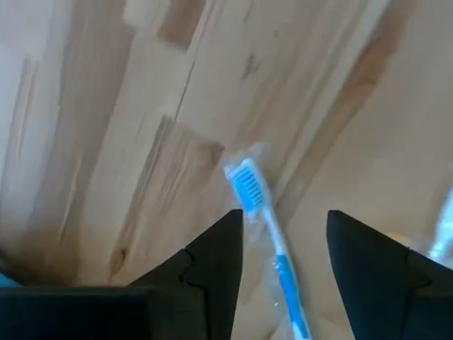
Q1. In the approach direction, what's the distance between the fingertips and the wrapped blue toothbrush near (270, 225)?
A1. 8.2 centimetres.

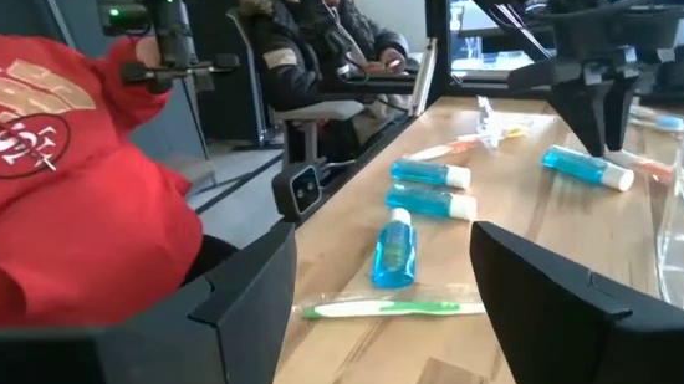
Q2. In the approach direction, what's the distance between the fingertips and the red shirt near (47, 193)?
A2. 26.6 centimetres.

